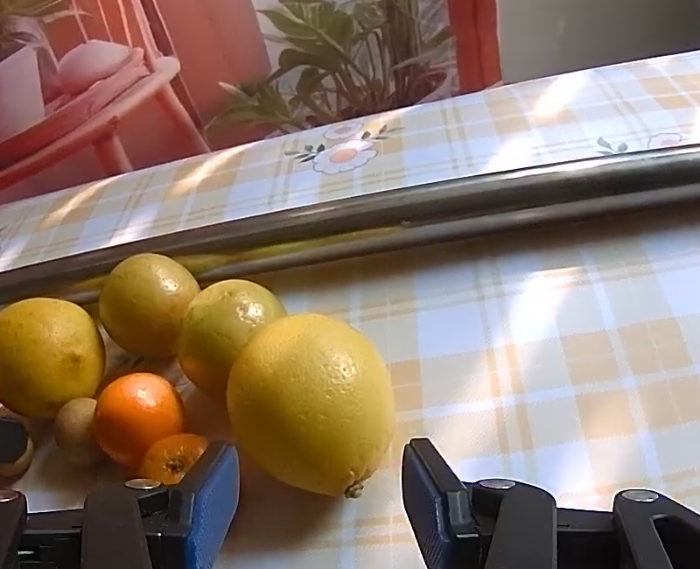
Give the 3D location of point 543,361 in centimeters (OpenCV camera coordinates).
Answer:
(7.5, 2.9, 24.4)

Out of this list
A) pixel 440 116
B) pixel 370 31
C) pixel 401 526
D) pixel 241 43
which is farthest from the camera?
pixel 370 31

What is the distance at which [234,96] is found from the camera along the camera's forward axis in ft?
2.62

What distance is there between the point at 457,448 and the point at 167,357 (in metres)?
0.14

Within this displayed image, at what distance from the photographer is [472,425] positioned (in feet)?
0.76

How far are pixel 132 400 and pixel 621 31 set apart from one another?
1.39m

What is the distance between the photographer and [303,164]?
397 millimetres

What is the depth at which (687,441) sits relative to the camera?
20.2 cm

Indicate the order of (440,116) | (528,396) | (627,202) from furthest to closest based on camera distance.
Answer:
1. (440,116)
2. (627,202)
3. (528,396)

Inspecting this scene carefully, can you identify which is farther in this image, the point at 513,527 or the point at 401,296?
the point at 401,296

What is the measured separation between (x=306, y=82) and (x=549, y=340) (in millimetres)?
669

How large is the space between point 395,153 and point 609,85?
152 millimetres

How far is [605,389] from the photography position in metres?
0.23

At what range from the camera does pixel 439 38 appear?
0.90 metres

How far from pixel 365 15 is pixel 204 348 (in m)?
0.70

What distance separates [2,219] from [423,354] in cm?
37.1

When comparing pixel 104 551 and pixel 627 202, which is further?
pixel 627 202

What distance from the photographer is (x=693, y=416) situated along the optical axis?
0.681 ft

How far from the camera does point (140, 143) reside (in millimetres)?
742

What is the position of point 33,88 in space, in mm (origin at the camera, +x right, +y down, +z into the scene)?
(-344, -217, 635)

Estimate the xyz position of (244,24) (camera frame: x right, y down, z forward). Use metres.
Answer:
(-0.127, -0.320, 0.754)

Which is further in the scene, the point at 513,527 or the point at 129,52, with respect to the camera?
the point at 129,52

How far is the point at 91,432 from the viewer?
24.5cm
